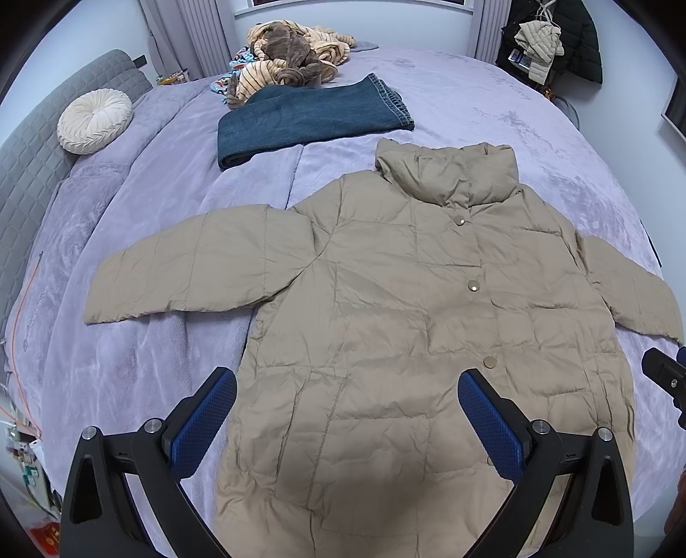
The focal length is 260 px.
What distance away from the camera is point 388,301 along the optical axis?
0.299 m

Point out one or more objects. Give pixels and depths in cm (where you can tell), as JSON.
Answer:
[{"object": "grey headboard", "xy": [38, 142]}, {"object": "lilac bedspread", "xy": [128, 368], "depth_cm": 27.8}, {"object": "beige quilted puffer jacket", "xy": [407, 309], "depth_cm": 29.4}, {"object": "round white cushion", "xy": [94, 120]}]

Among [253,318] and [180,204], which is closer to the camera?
[253,318]

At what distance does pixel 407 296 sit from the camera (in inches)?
12.00

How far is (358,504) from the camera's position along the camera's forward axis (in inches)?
7.63

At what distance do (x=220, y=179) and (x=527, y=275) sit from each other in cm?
54.2

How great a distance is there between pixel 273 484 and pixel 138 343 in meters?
0.273

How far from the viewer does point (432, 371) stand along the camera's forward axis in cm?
24.3

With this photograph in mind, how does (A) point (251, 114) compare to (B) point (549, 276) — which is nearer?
(B) point (549, 276)

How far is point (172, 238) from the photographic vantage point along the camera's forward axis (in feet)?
1.120

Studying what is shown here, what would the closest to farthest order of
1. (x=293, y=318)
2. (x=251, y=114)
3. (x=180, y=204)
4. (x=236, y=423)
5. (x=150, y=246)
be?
(x=236, y=423) → (x=293, y=318) → (x=150, y=246) → (x=180, y=204) → (x=251, y=114)

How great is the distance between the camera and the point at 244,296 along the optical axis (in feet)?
0.971

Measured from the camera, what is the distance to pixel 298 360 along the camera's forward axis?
275mm

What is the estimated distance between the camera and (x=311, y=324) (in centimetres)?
28.8

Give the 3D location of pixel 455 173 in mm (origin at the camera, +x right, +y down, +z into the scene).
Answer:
(166, -180, 346)

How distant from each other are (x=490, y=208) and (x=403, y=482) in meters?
0.376

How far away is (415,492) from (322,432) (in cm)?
11.0

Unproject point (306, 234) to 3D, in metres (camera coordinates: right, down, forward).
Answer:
(-0.051, -0.077, 0.341)
